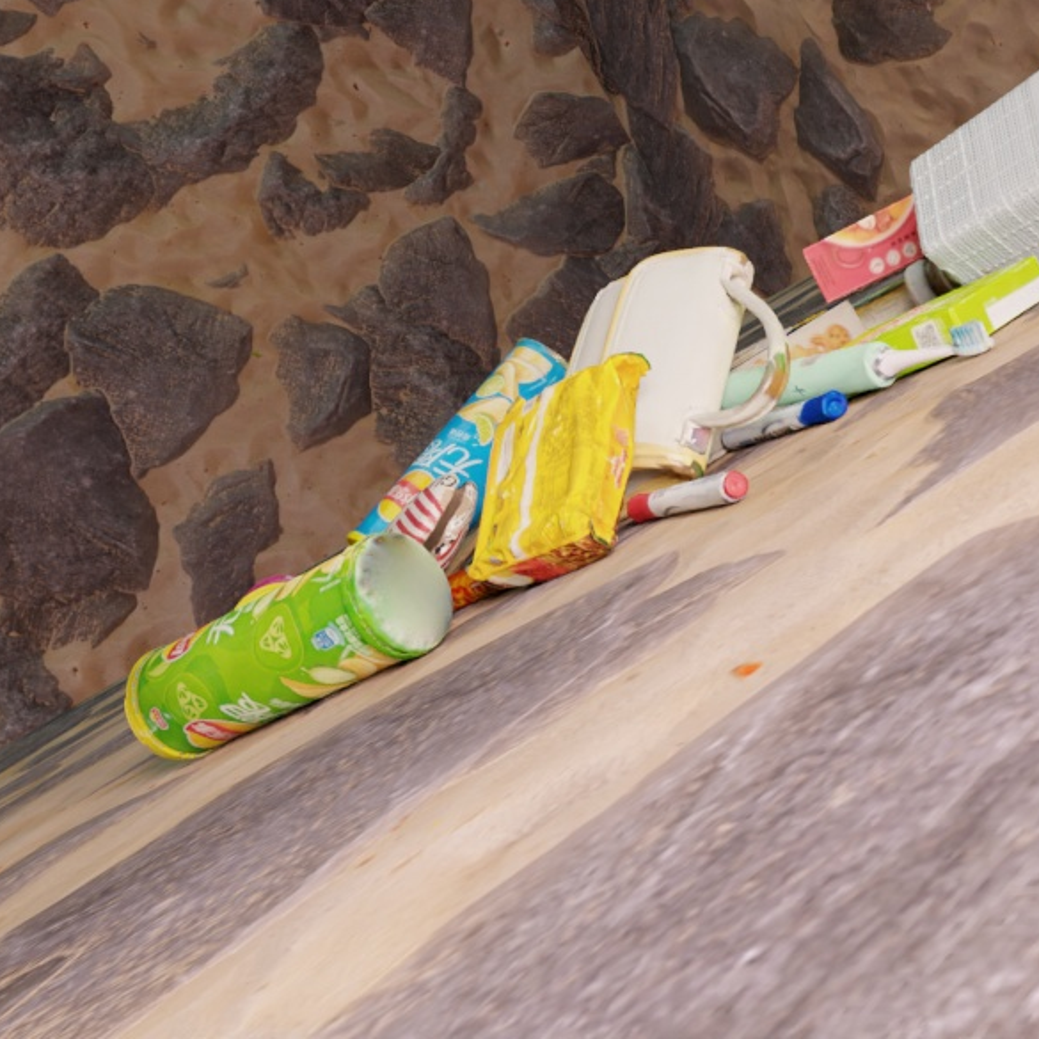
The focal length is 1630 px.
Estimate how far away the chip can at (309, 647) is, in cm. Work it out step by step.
Edges: (126, 720), (446, 574)
Physical size parallel to the image plane ≈ 20.1 cm
Size in pixels = √((446 - 126)² + (720 - 574)²) = 352 px
Depth = focal length · physical size / size in pixels = 1630 · 20.1 / 352 = 93.1 cm
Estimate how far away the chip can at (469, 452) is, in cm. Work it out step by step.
Edges: (532, 340), (357, 541)
Physical size parallel to the image plane ≈ 20.6 cm
Size in pixels = √((532 - 357)² + (541 - 340)²) = 267 px
Depth = focal length · physical size / size in pixels = 1630 · 20.6 / 267 = 125.8 cm
